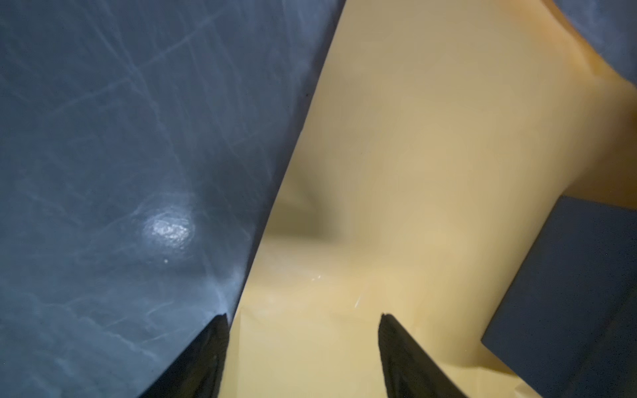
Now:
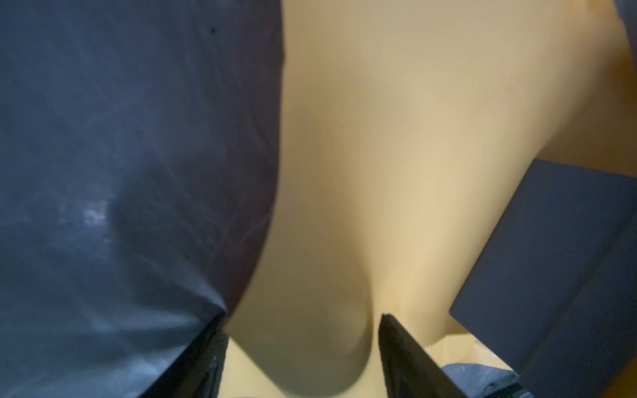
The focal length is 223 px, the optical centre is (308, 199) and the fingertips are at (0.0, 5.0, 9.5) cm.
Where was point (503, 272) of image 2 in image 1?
[531, 300]
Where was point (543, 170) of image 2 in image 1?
[570, 206]
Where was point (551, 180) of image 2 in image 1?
[580, 216]
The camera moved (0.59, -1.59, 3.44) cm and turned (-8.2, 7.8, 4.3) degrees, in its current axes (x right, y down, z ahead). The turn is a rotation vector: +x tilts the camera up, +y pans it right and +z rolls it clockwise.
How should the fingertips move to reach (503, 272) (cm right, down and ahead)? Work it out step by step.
Match in image 1: (531, 300)
Lens distortion: small, but non-square pixels can throw off triangulation
Depth by eye: about 15.5 cm
Right of the camera: about 13.6 cm
Down from the camera: about 4.8 cm
Offset = (right, down, depth) - fingertips = (13.6, 4.8, 15.5) - (0.0, 5.0, 9.5) = (13.6, -0.2, 6.0) cm
Between the fingers? no
